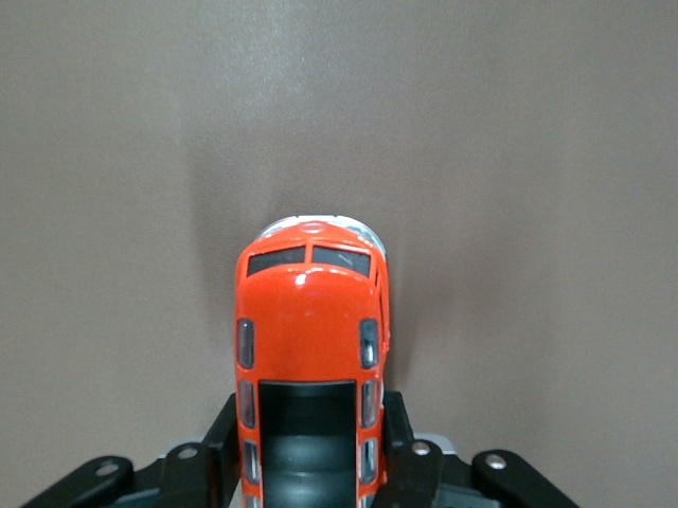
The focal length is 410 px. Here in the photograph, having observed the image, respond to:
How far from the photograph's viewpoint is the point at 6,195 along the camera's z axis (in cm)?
15.4

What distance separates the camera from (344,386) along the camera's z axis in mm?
115

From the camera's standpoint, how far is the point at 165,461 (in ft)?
0.368

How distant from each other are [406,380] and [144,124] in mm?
141

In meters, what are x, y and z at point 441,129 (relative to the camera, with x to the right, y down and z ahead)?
(0.037, -0.048, 0.153)

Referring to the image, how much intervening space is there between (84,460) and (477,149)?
203 mm

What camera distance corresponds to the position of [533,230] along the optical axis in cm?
15.9

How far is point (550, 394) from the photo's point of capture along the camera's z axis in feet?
0.552

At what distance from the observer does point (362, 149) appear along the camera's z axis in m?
0.153

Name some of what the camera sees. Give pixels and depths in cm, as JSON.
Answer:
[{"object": "bus", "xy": [309, 319], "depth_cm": 11.2}]

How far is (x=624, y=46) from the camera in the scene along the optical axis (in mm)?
149

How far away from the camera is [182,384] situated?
0.543 feet

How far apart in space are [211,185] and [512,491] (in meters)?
0.135

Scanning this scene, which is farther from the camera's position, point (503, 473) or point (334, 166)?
point (334, 166)

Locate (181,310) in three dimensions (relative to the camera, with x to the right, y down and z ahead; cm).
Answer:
(-6.3, 2.0, 16.1)

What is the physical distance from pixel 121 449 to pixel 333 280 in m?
0.129

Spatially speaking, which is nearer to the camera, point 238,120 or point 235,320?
point 235,320

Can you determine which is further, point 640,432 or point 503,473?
point 640,432
